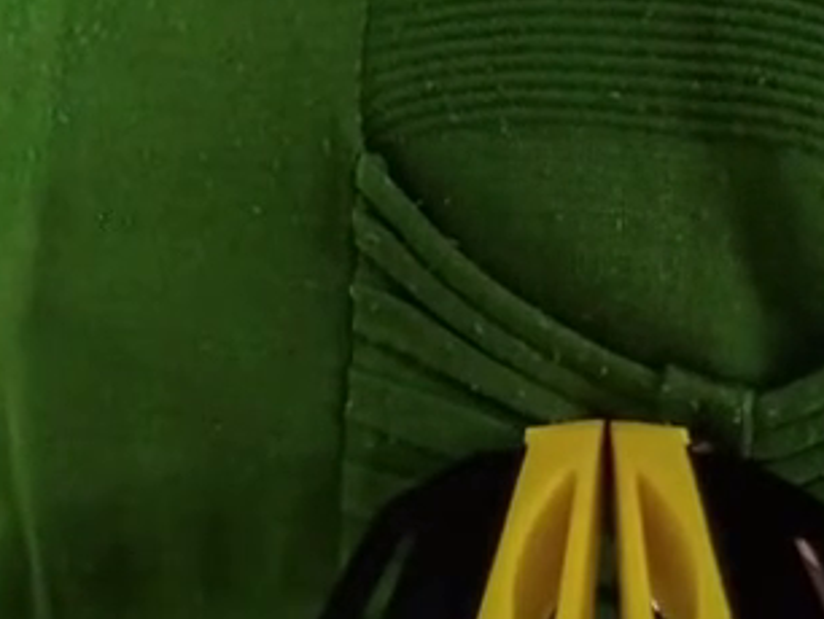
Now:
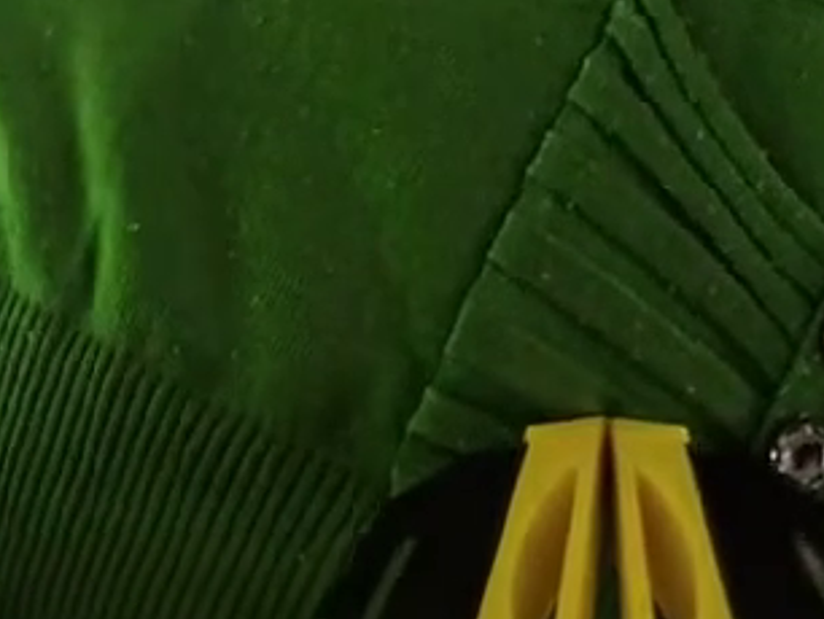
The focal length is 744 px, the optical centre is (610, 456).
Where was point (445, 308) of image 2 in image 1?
[338, 566]
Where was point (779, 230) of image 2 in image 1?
[595, 396]
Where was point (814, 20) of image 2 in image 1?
[557, 136]
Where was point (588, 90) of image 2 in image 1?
[366, 316]
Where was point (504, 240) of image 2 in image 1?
[355, 500]
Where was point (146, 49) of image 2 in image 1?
[19, 413]
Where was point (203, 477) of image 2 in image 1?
out of view
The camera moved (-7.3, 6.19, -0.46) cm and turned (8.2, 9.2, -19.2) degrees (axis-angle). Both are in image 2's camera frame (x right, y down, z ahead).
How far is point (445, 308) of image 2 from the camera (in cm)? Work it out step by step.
Same point in image 1: (338, 566)
Lens distortion: too large to triangulate
Depth ≈ 18.0 cm
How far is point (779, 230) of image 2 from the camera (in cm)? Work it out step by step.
Same point in image 1: (595, 396)
Lens distortion: too large to triangulate
Depth ≈ 17.9 cm
